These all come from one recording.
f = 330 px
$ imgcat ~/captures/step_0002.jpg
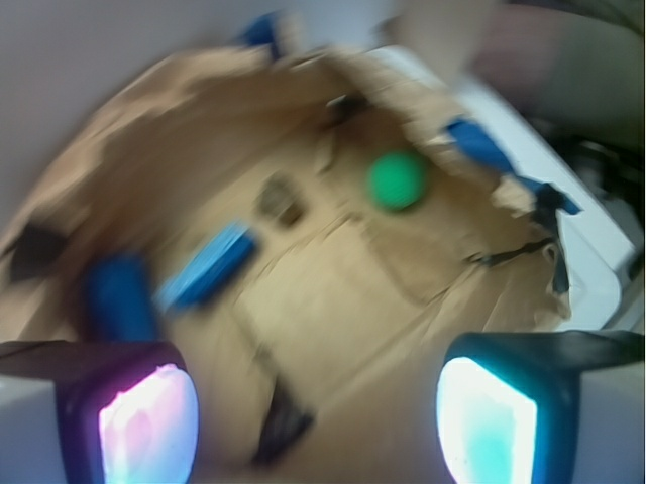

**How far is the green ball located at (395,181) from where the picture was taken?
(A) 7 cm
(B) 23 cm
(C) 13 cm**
(B)

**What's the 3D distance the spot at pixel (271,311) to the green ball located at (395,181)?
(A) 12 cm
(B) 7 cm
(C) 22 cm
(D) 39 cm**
(A)

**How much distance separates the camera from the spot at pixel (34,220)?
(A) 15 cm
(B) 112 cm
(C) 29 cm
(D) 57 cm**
(A)

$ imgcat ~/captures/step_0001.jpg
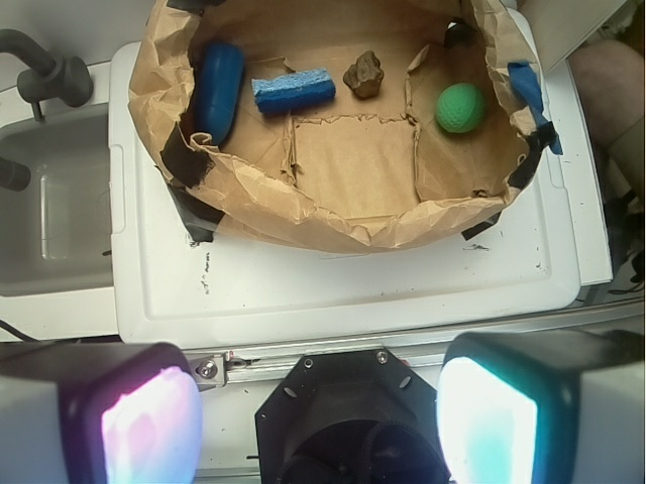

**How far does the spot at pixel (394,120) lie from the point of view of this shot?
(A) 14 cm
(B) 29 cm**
(B)

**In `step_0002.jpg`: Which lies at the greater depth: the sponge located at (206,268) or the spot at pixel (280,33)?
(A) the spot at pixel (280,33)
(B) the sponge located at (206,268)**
(B)

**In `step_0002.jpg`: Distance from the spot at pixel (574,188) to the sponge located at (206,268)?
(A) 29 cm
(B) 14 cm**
(A)

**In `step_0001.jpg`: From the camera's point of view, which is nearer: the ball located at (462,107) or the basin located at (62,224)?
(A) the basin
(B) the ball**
(B)

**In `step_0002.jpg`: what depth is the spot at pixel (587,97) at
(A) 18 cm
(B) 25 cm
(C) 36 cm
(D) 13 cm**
(C)

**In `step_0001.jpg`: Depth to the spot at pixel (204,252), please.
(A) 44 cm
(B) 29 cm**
(B)

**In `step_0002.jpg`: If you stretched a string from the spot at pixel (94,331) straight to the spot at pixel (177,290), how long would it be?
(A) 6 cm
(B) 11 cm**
(A)

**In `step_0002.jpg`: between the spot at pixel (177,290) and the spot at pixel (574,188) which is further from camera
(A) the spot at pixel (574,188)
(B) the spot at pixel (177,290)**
(A)

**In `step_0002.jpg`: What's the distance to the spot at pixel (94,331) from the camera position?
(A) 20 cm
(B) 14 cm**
(A)

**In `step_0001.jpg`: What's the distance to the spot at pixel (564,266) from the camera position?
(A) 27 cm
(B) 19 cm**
(A)

